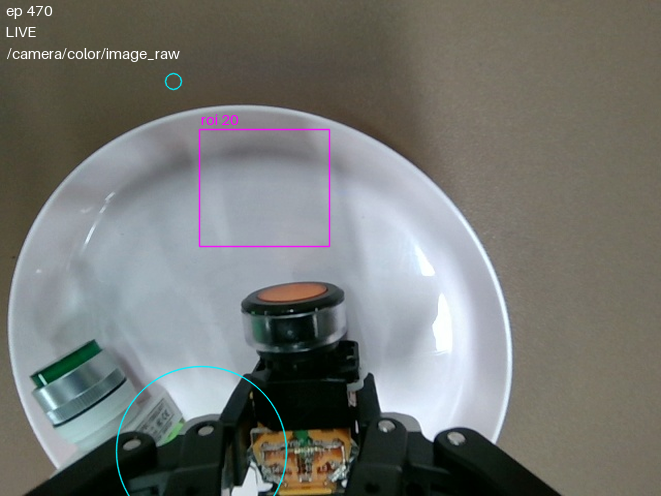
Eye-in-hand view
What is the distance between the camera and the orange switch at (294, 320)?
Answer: I'd estimate 0.122 m.
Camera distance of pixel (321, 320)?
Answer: Approximately 0.125 m.
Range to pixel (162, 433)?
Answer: Somewhere near 0.156 m.
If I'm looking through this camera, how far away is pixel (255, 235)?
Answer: Estimated at 0.152 m.
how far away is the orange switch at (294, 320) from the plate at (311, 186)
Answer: ~0.050 m
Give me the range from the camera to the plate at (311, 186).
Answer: It's roughly 0.145 m from the lens.
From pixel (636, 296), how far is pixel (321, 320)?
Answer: Approximately 0.120 m.
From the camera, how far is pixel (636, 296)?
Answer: Around 0.149 m.
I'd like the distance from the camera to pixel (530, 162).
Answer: Close to 0.142 m.
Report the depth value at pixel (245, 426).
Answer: Roughly 0.132 m from the viewpoint.
